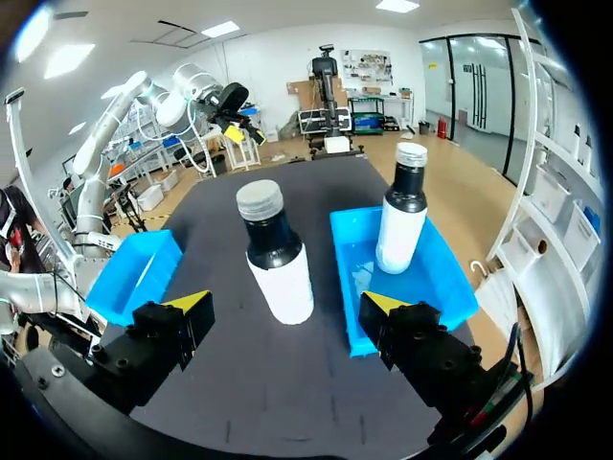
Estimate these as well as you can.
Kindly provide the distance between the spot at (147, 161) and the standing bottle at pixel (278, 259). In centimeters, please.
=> ~505.8 centimeters
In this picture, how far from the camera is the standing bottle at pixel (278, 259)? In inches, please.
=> Roughly 7.6 inches from the viewpoint.
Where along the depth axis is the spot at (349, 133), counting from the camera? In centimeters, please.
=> Maybe 338.4 centimeters.
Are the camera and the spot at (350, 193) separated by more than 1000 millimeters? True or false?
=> false
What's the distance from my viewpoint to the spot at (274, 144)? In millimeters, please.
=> The spot at (274, 144) sits about 3684 millimeters away.
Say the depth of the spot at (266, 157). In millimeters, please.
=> Maybe 3104 millimeters.
